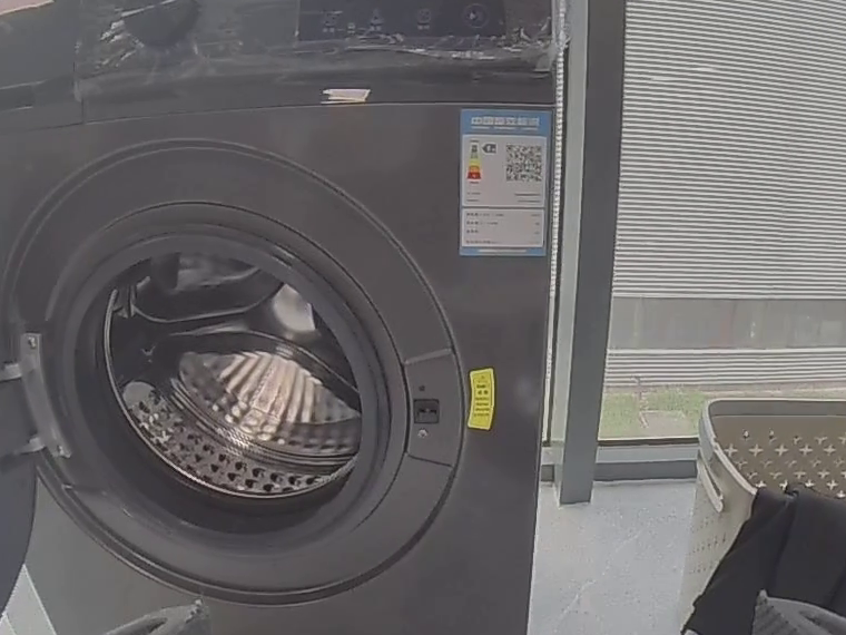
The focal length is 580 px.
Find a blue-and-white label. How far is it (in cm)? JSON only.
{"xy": [504, 169], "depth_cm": 41.5}
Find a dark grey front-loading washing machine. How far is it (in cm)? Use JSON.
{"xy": [237, 205], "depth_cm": 42.3}
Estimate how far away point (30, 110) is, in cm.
38.8
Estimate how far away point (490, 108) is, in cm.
40.0
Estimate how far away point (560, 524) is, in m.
1.05
